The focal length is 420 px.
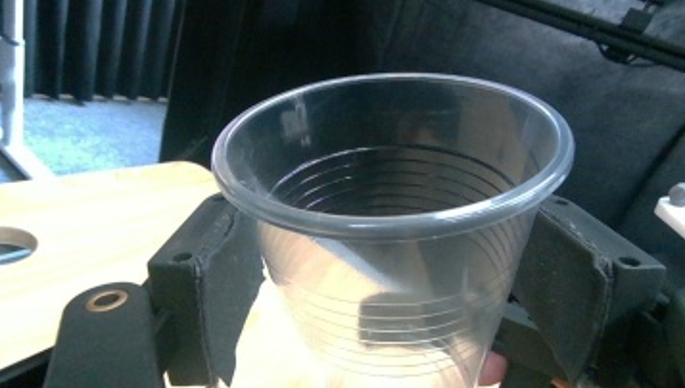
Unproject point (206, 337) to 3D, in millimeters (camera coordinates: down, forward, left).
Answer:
(26, 74, 24)

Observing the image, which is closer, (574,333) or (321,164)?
(574,333)

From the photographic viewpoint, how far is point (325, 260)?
70 mm

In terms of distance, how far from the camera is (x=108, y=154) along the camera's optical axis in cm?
171.8

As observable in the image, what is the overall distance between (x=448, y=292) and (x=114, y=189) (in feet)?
1.429

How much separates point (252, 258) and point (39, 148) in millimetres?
1872

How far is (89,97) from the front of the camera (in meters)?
2.112

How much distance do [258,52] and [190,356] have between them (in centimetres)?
138.9

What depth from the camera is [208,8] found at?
1275 millimetres

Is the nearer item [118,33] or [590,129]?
[590,129]

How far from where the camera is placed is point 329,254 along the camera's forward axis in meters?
0.069

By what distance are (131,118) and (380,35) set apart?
1500 millimetres

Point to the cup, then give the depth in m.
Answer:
[390,252], 0.066 m

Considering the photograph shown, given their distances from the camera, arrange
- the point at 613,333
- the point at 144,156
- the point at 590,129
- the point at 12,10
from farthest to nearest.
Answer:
1. the point at 144,156
2. the point at 12,10
3. the point at 590,129
4. the point at 613,333

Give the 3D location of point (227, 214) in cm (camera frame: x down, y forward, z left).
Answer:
(0.4, 9.0, 2.5)

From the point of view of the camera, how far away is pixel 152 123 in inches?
84.96

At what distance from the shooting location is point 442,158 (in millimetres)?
124

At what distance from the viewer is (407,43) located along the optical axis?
1176mm
